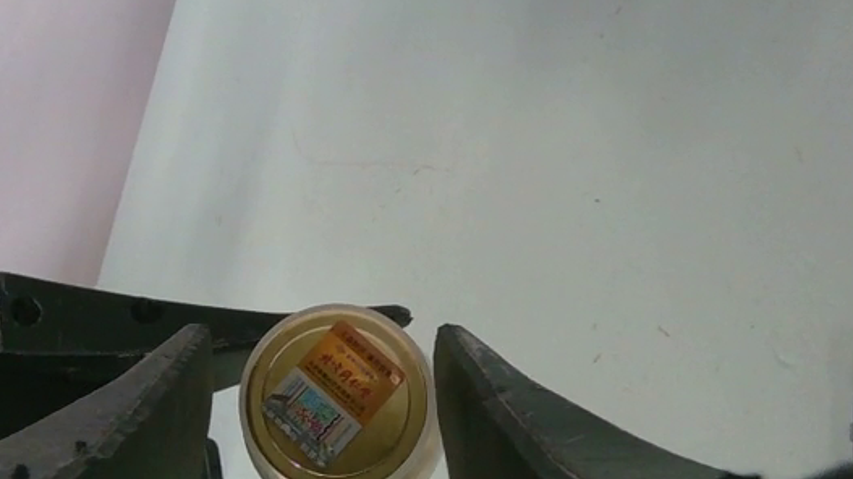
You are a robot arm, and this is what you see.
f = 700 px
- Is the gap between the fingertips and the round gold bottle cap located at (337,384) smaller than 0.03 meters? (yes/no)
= yes
